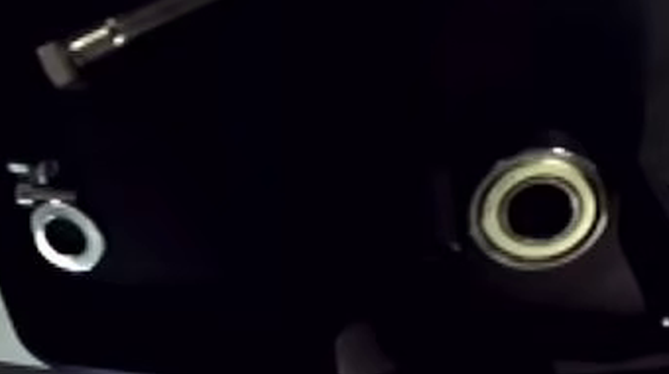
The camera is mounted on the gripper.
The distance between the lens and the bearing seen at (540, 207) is 0.177 m.
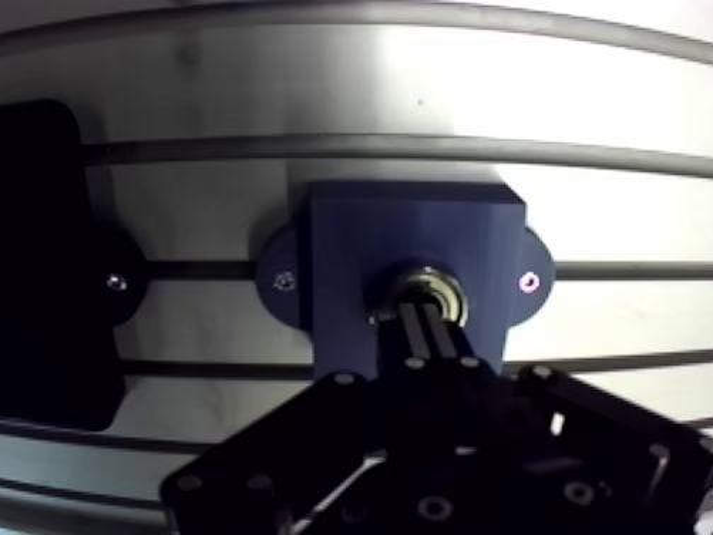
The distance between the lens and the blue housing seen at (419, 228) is 0.185 m.
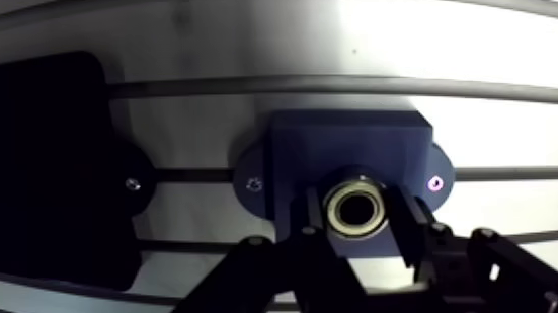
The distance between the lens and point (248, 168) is 0.199 m.
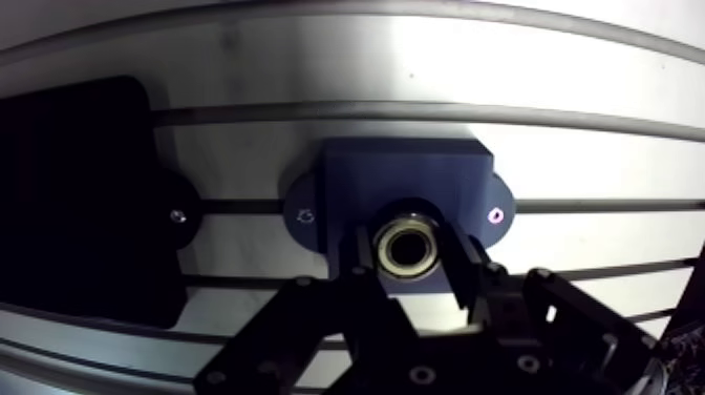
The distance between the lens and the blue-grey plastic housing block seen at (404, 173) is 0.174 m.
